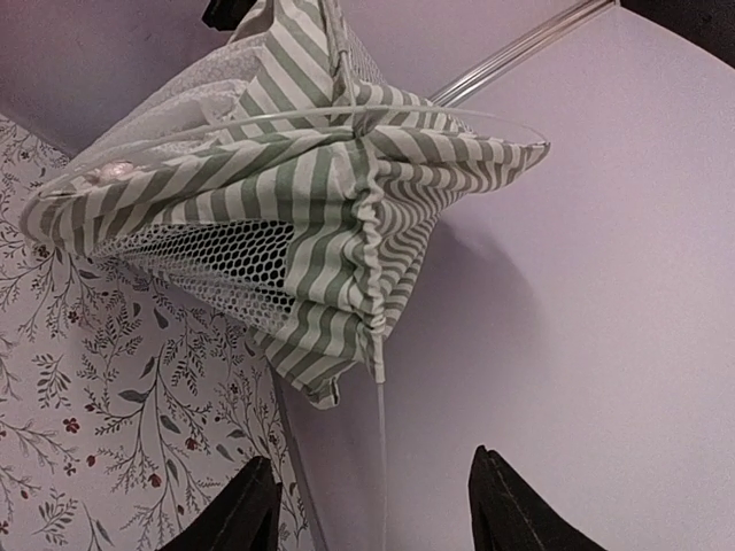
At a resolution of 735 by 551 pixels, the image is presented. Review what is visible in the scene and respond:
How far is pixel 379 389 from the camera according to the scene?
53.2 centimetres

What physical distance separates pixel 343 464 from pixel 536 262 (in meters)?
0.39

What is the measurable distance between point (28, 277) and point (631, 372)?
69.0 cm

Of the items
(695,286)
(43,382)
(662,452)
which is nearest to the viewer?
(43,382)

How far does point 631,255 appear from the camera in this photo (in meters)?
0.42

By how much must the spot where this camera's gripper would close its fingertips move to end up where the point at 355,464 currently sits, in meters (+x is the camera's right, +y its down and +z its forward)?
(-0.021, 0.217, 0.417)

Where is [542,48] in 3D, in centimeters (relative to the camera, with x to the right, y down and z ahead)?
(33.3, -43.3, 61.9)

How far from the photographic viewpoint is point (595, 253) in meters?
0.45

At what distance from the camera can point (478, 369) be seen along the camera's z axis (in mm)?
479

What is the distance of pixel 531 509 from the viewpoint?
0.207ft

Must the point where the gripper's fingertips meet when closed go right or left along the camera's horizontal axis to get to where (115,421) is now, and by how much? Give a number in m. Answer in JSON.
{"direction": "left", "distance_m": 0.269}

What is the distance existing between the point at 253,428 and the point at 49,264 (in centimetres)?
34.6

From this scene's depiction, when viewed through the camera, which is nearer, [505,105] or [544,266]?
[544,266]

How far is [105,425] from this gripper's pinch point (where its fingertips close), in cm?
36.9

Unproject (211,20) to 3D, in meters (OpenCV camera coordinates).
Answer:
(-0.150, -0.241, 0.298)

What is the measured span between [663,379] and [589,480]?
0.14 metres

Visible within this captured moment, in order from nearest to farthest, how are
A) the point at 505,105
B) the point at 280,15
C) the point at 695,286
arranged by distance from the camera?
the point at 280,15, the point at 695,286, the point at 505,105

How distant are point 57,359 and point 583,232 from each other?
0.64m

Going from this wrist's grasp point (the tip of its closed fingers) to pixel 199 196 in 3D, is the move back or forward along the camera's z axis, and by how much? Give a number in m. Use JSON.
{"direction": "forward", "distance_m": 0.085}

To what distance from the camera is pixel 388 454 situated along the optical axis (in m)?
0.49

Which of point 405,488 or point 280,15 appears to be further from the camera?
point 405,488

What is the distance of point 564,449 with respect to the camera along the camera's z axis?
381 mm

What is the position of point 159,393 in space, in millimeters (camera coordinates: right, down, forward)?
(-250, 142, 407)

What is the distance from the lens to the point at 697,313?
34.6 cm

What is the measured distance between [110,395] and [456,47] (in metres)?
0.75

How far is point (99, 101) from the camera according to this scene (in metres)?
0.48

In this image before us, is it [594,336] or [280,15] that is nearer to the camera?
[280,15]
